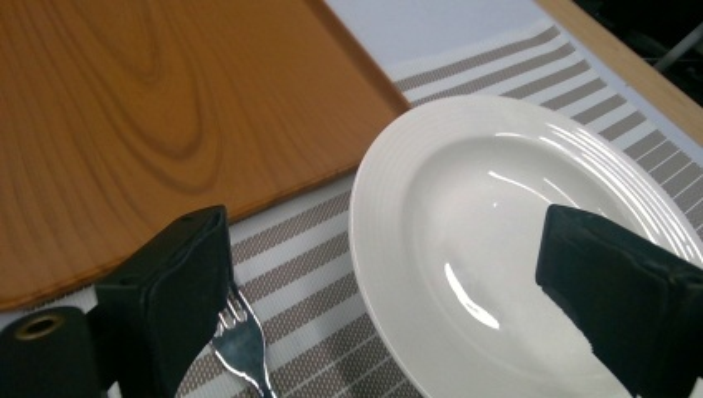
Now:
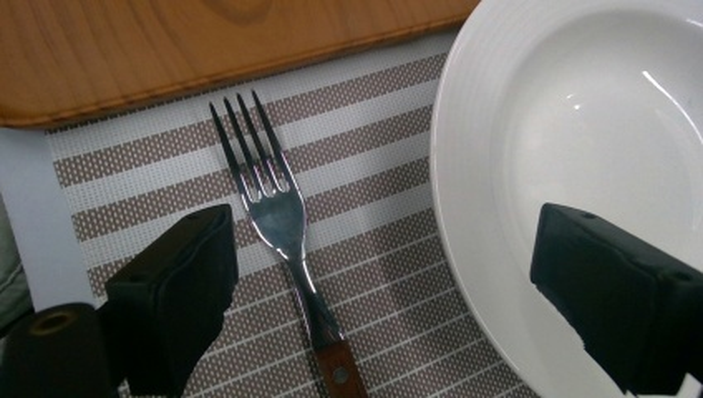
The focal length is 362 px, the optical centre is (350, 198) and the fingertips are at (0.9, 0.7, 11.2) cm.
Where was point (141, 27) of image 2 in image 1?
[114, 211]
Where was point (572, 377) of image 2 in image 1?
out of view
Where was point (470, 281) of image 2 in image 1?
[409, 356]
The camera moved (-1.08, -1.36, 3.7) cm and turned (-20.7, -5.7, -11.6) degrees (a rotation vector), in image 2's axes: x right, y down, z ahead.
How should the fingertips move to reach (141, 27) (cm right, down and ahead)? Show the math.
Match in image 1: (114, 211)
Lens distortion: small
With the camera's turn undone = (114, 211) rotated by (20.7, 5.7, 11.6) degrees = (162, 33)
Disparity in x = 162 − 141 = 21 px
Pixels from centre = 162 − 350 = -188 px
Depth = (focal length × move right − pixels from centre × move ahead) ÷ disparity = (362 × (-1.08) − (-188) × 3.7) ÷ 21 = (-390.96 − (-695.6)) ÷ 21 = 304.64 ÷ 21 = 14.5 cm
Right of the camera ≈ -8.5 cm
Down from the camera ≈ -7.0 cm
Offset = (right, down, depth) − fingertips = (-8.5, -7.0, 14.5) − (0.9, 0.7, 11.2) = (-9.4, -7.7, 3.3) cm
Is that point where the fingertips would close? no
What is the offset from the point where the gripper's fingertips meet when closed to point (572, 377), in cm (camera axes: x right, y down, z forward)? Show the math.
Match in image 1: out of view, so can't triangulate
Depth by eye ≈ 13.4 cm
Right of the camera = (x − centre x) × depth ÷ focal length = (572 − 350) × 13.4 ÷ 362 = 8.2 cm
Down from the camera = (y − centre y) × depth ÷ focal length = (377 − 198) × 13.4 ÷ 362 = 6.6 cm
Offset = (right, down, depth) − fingertips = (8.2, 6.6, 13.4) − (0.9, 0.7, 11.2) = (7.3, 5.9, 2.2) cm
Is that point where the fingertips would close? no
